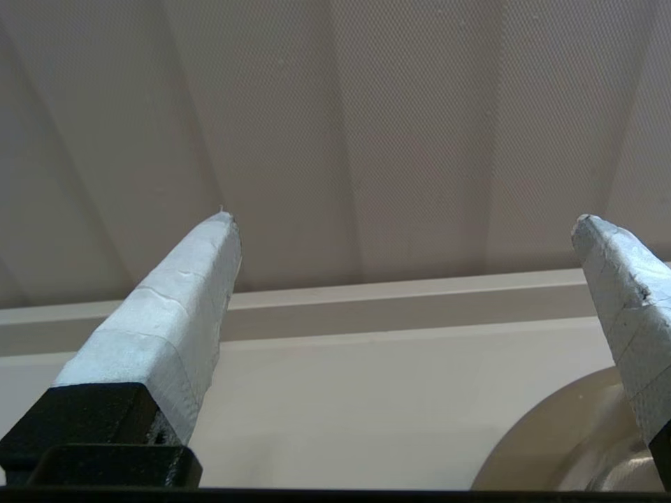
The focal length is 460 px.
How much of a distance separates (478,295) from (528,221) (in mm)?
59

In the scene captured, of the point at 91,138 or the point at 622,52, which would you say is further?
the point at 91,138

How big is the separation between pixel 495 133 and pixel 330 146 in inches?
3.91

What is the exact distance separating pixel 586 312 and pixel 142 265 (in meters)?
0.318

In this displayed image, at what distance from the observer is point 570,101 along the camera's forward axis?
245 mm

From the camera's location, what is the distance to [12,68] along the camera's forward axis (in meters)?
0.278

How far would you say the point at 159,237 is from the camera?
1.102 ft

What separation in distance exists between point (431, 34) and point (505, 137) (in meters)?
0.073

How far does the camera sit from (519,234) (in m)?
0.297

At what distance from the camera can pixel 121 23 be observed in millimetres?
255

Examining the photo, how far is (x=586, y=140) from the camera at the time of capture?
25.5 cm

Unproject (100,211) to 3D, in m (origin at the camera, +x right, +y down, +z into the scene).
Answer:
(-0.164, -0.028, 0.330)

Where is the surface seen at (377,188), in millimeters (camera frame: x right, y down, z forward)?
(27, -41, 294)

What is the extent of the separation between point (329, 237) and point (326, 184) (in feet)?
0.136

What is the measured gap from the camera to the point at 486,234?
0.985 ft

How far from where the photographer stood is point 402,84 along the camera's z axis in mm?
254

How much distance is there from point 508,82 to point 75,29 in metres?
0.240

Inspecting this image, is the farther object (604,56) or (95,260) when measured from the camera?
(95,260)

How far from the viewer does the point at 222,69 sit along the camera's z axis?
0.860 ft

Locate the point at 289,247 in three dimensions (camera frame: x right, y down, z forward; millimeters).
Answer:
(-33, -3, 330)
